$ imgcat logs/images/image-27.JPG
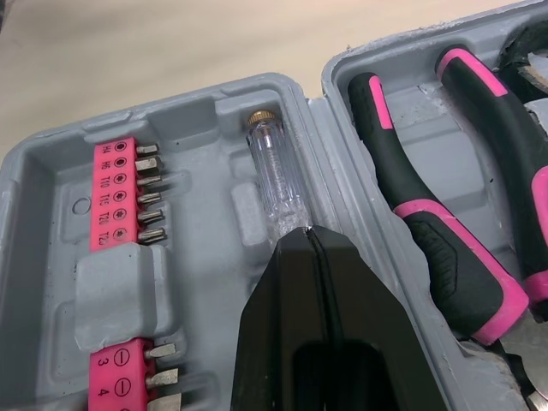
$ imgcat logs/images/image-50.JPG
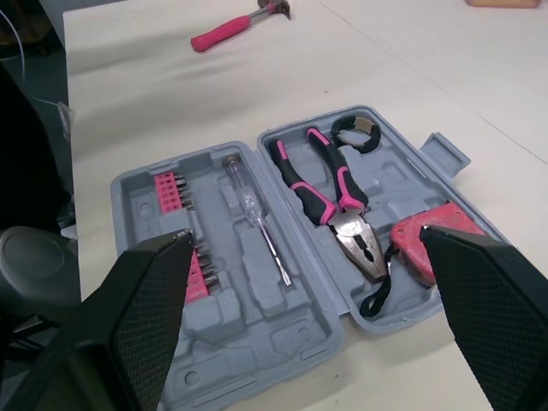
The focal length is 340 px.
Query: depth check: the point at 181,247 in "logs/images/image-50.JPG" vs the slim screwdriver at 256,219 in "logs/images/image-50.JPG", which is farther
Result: the slim screwdriver at 256,219 in "logs/images/image-50.JPG"
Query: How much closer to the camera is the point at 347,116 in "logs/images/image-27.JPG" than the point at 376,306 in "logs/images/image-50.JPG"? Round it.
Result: 8 cm
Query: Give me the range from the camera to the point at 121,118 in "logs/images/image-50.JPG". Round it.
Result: 37 cm
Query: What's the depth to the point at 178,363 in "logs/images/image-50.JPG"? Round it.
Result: 20 cm
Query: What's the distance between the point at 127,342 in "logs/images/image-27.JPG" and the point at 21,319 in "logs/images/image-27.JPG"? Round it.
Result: 4 cm
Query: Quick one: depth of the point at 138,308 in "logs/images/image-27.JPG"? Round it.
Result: 10 cm
